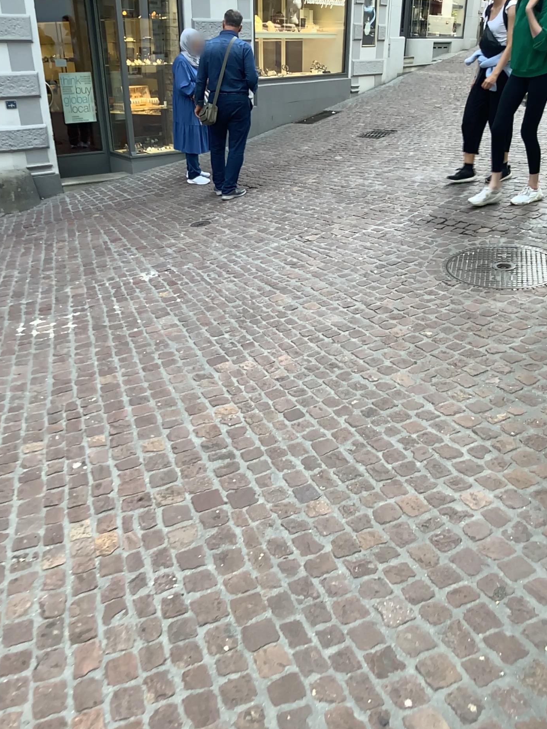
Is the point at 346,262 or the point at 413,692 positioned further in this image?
the point at 346,262

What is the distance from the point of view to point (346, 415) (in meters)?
2.70

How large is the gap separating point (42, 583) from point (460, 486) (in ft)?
4.70

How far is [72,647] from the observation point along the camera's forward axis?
69.4 inches

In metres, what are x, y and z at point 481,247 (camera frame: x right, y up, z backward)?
(1.44, 0.81, -4.37)

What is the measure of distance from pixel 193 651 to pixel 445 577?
29.9 inches

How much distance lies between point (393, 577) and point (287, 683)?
1.53ft

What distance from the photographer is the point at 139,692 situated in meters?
1.61

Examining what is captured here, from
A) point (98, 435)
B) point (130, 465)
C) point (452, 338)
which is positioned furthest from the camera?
point (452, 338)

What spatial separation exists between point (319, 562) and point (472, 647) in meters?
0.51

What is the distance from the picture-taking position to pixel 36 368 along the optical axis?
342 cm

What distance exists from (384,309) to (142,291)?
1.68 meters

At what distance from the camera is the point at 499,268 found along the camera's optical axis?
159 inches

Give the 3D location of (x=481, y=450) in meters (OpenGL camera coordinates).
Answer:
(0.79, -0.33, -2.40)

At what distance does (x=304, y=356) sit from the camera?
10.5ft

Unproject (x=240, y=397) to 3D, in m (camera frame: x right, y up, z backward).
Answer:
(-0.15, -0.15, -2.90)

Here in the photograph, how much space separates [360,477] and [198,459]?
2.10 ft

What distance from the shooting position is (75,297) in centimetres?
437

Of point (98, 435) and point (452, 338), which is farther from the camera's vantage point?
point (452, 338)

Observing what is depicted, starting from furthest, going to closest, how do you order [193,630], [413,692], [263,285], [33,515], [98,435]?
[263,285] → [98,435] → [33,515] → [193,630] → [413,692]

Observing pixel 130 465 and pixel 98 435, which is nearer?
pixel 130 465

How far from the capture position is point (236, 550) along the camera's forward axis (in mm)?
2041

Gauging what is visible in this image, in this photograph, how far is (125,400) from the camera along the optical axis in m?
2.97
